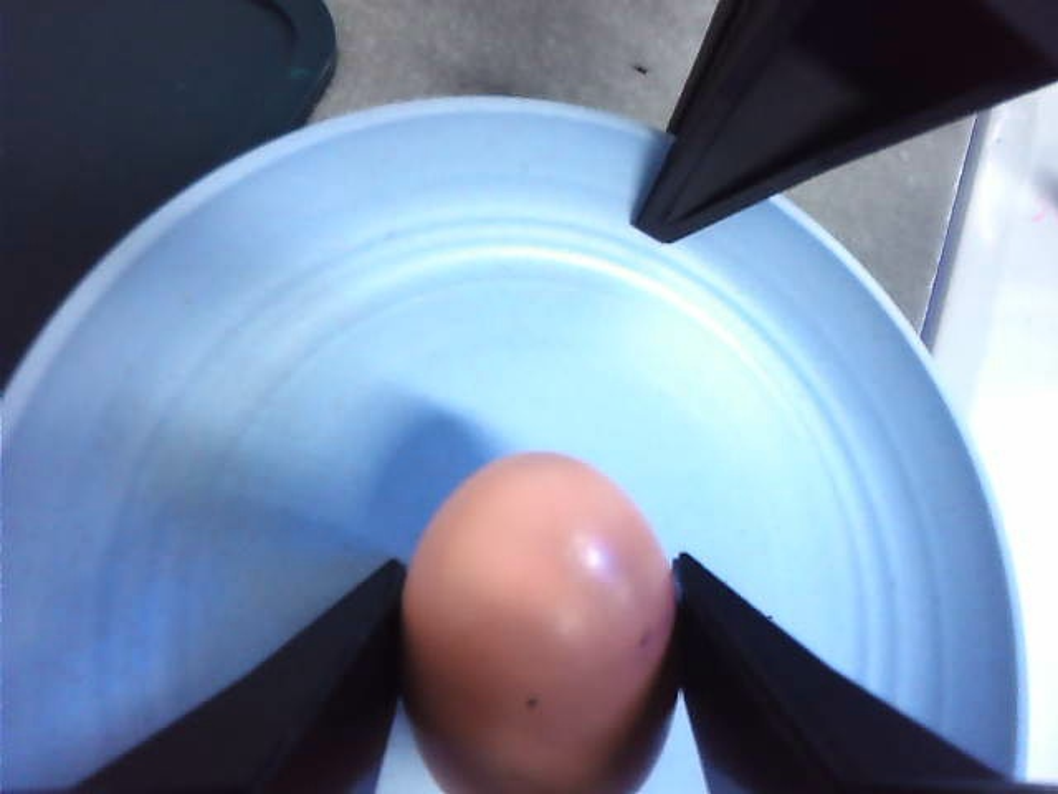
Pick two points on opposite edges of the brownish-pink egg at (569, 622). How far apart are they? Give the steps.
Physical span ≈ 3.9 cm
Edge pixels: (404, 625), (673, 621)
Apparent span = √((673 - 404)² + (625 - 621)²) = 269 px
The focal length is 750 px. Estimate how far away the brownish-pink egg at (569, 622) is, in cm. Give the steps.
Distance from the camera = focal length · physical span / apparent span = 750 · 3.9 / 269 = 10.9 cm
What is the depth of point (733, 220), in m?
0.186
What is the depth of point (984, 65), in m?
0.100
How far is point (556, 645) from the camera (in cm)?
10.0
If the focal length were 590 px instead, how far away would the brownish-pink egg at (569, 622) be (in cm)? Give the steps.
Distance from the camera = focal length · physical span / apparent span = 590 · 3.9 / 269 = 8.6 cm
